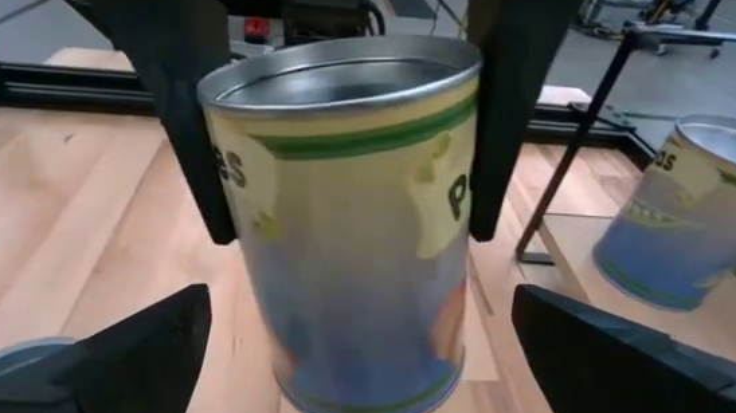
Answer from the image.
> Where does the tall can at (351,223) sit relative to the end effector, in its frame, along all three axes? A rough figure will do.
6 millimeters to the left; 25 millimeters up; 12 millimeters back
